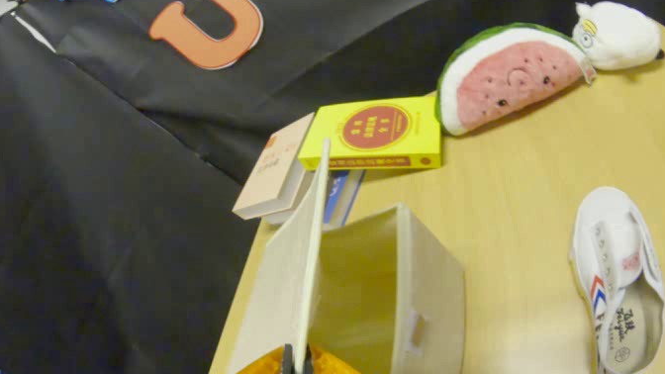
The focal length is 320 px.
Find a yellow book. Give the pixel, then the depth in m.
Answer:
(375, 133), 0.585 m

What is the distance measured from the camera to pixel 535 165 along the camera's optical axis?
412 millimetres

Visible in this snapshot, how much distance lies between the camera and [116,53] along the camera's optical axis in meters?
0.76

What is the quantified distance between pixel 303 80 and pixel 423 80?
0.32 m

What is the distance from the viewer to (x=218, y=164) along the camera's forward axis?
3.550 ft

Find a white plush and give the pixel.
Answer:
(617, 35)

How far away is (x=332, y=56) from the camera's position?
29.74 inches

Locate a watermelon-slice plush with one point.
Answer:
(510, 74)

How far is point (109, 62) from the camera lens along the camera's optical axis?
78.5cm

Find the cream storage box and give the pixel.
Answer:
(417, 299)

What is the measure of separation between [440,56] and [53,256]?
1.29 metres

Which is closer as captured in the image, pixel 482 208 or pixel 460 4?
pixel 482 208

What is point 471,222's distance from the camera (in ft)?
1.42

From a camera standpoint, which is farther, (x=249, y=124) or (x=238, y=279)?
(x=238, y=279)

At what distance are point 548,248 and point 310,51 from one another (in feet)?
2.37

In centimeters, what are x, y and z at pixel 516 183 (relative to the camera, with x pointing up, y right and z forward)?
(1.0, 27.4, 41.9)

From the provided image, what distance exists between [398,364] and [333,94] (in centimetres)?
78.0

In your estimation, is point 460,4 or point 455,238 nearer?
point 455,238

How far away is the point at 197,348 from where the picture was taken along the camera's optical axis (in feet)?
3.05

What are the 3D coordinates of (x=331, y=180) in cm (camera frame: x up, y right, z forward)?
(1.5, -0.3, 64.1)

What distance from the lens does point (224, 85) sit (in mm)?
851
